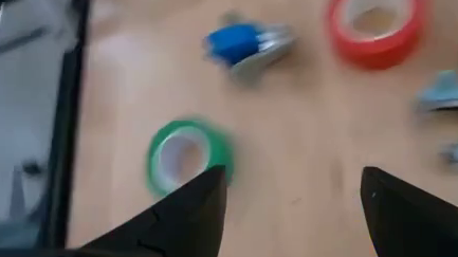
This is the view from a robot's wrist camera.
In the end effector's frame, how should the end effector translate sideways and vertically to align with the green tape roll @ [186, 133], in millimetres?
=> 67 millimetres to the left, 36 millimetres down
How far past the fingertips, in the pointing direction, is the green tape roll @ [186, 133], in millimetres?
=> 129 millimetres
